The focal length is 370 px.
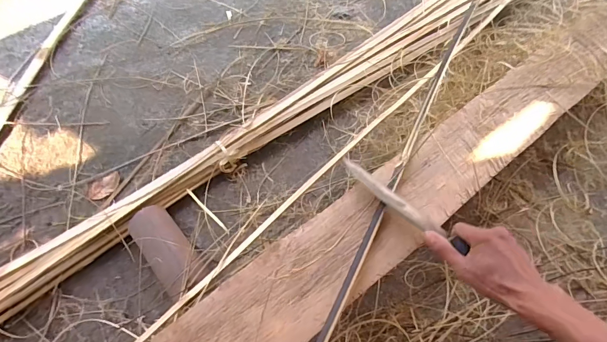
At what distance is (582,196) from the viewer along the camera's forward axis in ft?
2.151

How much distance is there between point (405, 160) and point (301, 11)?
0.517m

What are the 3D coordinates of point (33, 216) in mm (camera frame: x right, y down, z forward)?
(-484, 81, 668)

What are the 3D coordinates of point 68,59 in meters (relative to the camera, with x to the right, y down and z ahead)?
(-0.534, -0.253, 0.845)

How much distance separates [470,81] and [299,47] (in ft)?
1.234

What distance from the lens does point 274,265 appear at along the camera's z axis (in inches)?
19.96

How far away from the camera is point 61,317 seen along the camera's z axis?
1.953 ft

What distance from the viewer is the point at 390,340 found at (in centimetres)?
55.1

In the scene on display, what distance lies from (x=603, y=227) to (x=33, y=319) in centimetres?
95.2

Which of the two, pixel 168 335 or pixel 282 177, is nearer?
pixel 168 335

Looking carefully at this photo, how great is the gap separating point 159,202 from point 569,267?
688 mm

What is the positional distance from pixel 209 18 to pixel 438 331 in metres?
0.830

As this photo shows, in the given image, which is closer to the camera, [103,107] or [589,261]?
[589,261]

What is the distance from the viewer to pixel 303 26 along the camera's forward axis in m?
0.885

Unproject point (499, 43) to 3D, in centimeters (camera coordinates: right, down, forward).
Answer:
(42.2, -27.4, 80.1)

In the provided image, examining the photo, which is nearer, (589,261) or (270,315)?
(270,315)

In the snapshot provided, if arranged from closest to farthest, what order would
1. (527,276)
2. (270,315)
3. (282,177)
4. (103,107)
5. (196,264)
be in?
(527,276) < (270,315) < (196,264) < (282,177) < (103,107)

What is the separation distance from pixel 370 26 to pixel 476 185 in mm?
481

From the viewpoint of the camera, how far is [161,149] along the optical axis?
0.734 meters

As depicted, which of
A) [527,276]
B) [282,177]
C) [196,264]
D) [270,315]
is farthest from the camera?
[282,177]

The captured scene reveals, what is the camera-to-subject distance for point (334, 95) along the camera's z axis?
744mm

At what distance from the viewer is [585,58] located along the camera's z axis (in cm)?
69.8

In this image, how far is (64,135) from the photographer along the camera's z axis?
0.750m
